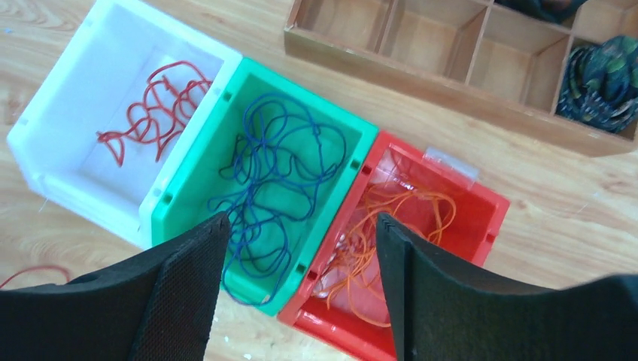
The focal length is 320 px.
Q: lateral offset of the white bin near x=129, y=39 from the end effector's fingertips. No need to be exact. -> 16 cm left
Q: lateral offset of the red plastic bin near x=362, y=338 from the end effector's fingertips. No need to be exact. -> 5 cm right
How far forward is the white bin near x=129, y=39, measured from the fingertips along where the gripper points? No need to be exact. -> 20 cm
